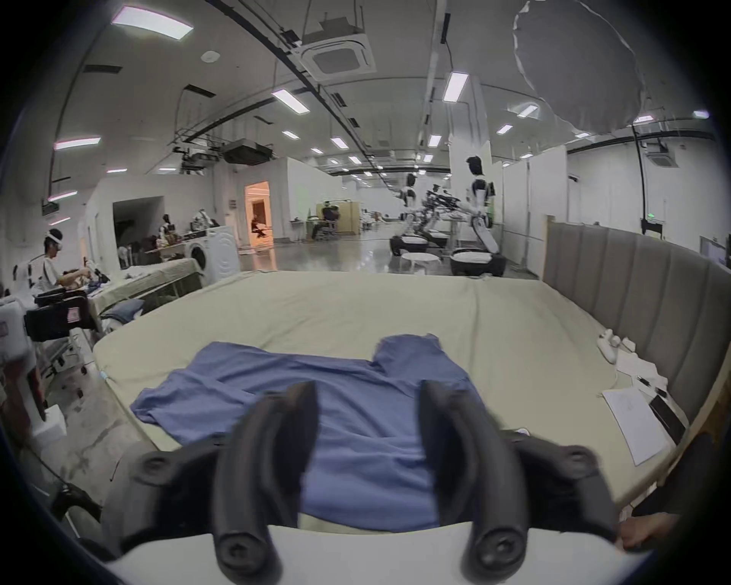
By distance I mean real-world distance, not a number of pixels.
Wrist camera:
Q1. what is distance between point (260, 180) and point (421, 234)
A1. roughly 6.10 m

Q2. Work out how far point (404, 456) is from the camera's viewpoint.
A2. I'd estimate 0.24 m.

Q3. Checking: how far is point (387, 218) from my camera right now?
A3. Close to 7.76 m.

